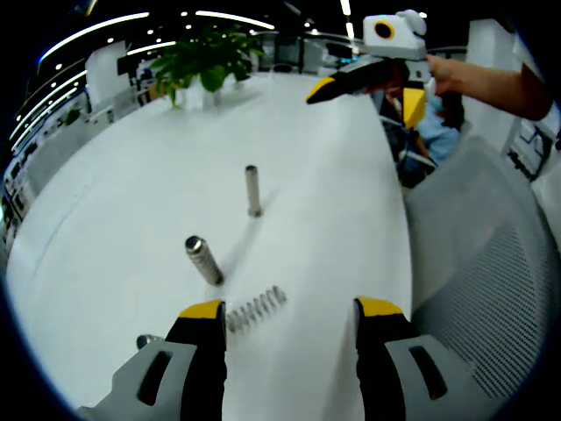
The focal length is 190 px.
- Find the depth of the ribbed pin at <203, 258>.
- 11.4 centimetres.
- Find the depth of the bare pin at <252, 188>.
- 17.4 centimetres.
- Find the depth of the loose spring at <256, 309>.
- 13.4 centimetres.
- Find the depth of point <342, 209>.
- 21.5 centimetres.
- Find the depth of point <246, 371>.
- 9.9 centimetres.
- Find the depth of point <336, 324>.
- 12.7 centimetres.
